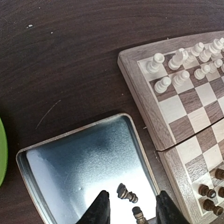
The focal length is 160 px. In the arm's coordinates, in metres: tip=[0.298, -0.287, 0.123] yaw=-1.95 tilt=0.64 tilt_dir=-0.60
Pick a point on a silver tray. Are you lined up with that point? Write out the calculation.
Silver tray: pixel (62, 172)
Spot straight below the gripper: (119, 172)
Gap right in the picture ≈ -0.078 m
Gap up in the picture ≈ -0.005 m
Picture right, in the arm's axes = (cos(yaw), sin(yaw)) = (cos(-1.95), sin(-1.95)) = (-0.370, -0.929)
Picture up, in the arm's axes = (-sin(yaw), cos(yaw)) = (0.929, -0.370)
Move = gap right × picture right + gap up × picture up = -0.078 × (-0.370, -0.929) + (-0.005) × (0.929, -0.370) = (0.024, 0.074) m
Goal = tip + move = (0.298, -0.287) + (0.024, 0.074) = (0.322, -0.213) m
Distance to move = √(0.024² + 0.074²) = 0.078 m
Lined up (within 0.02 m)? 0.078 ≥ 0.02, so no
